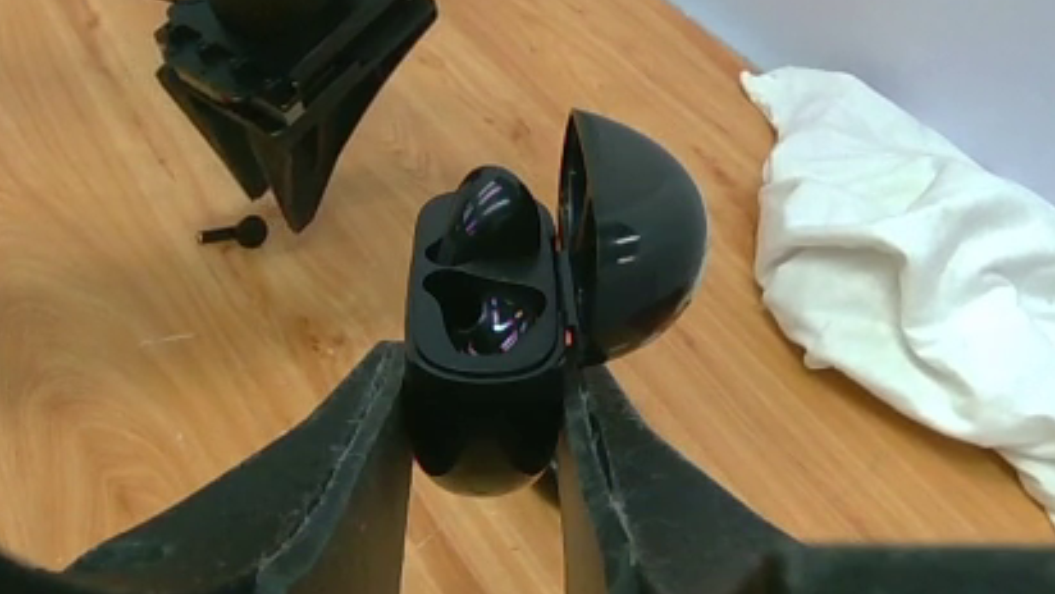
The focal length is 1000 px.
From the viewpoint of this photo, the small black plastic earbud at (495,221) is 14 cm away.
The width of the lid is 2 cm.
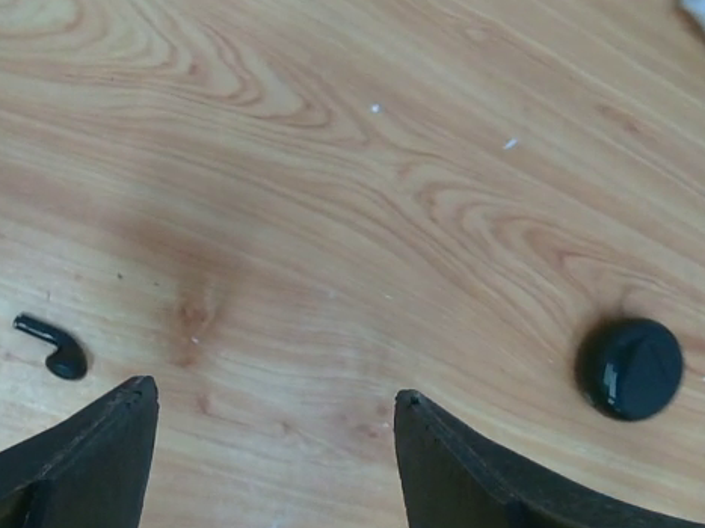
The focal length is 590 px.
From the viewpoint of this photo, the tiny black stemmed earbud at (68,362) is 22 cm away.
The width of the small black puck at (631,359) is 5 cm.
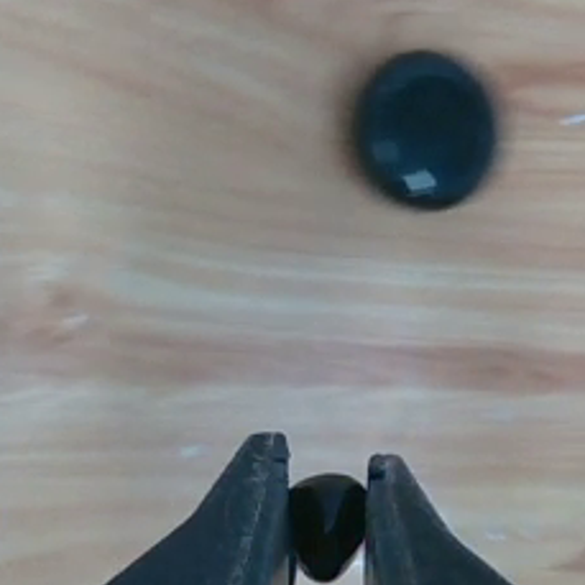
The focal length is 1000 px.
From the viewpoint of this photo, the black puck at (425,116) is 30 cm away.
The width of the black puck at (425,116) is 5 cm.
